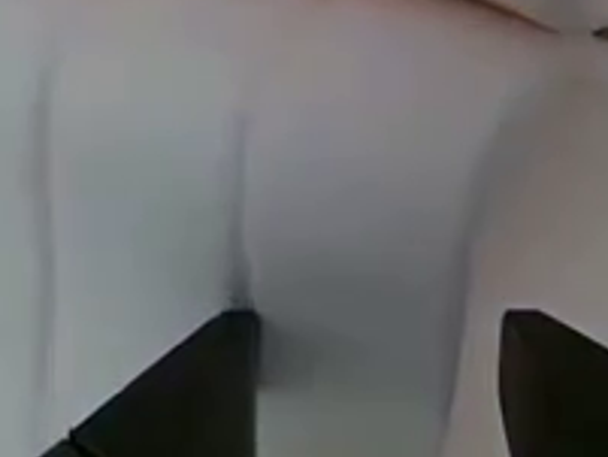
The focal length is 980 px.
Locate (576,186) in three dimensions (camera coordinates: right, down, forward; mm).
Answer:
(34, -5, 125)

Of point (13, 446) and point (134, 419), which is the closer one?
point (134, 419)

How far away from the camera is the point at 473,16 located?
0.395 feet

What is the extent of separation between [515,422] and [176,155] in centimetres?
5.4

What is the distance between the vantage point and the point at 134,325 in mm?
134

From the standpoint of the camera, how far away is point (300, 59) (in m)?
0.120

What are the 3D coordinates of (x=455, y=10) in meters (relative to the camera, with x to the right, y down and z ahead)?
(0.019, -0.027, 0.121)

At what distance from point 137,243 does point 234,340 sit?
0.034 metres

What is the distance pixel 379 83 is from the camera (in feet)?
0.390

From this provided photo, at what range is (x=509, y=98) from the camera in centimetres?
11.8

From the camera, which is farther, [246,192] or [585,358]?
[246,192]

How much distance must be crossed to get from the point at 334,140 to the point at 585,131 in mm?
32

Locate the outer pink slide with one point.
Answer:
[198,307]

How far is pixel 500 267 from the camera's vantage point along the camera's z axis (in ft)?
0.418

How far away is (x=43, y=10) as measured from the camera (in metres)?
0.129

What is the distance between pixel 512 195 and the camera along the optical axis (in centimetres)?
12.3

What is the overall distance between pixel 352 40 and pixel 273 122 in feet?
0.046
